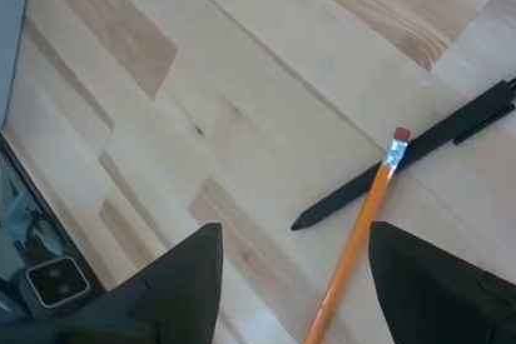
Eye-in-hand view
If someone named the wrong side of the black pen located at (490, 106) for the orange pencil located at (353, 249) from the camera's view, which side would the error say: left or right? right
To list the black pen located at (490, 106) after the orange pencil located at (353, 249) when naming things across the image from one edge to the other, which edge, right or left, do you begin at? left
Moving your eyes downward from the top of the picture, which do you hit first: the black pen located at (490, 106) or the orange pencil located at (353, 249)? the black pen
Suppose the image is mirrored top-to-bottom; is the orange pencil located at (353, 249) then positioned higher in it than the black pen located at (490, 106)? yes
